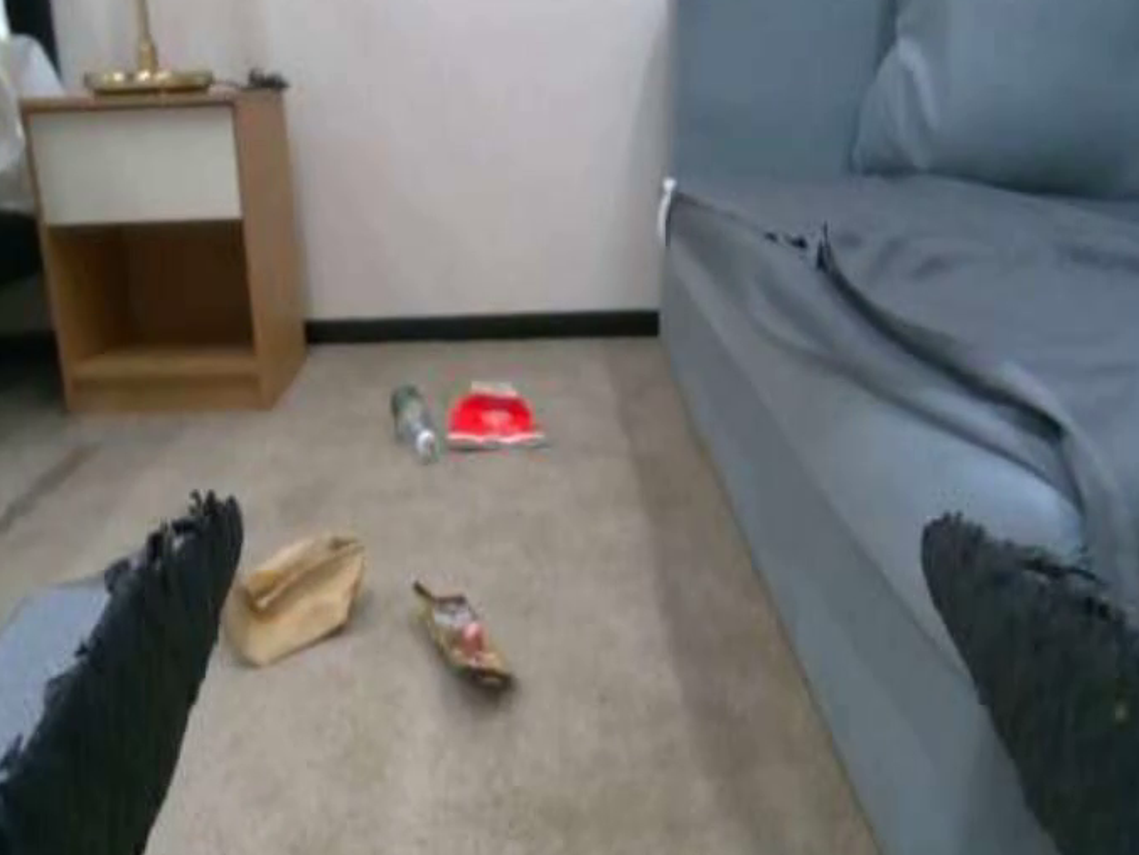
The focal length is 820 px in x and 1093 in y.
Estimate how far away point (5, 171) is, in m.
1.401
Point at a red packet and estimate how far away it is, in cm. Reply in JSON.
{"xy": [489, 417], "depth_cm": 141.3}
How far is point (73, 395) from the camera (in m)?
1.588
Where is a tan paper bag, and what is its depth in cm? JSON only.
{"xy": [292, 602], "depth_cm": 94.9}
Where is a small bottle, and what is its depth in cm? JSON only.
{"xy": [410, 417], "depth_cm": 140.2}
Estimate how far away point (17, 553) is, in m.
1.129
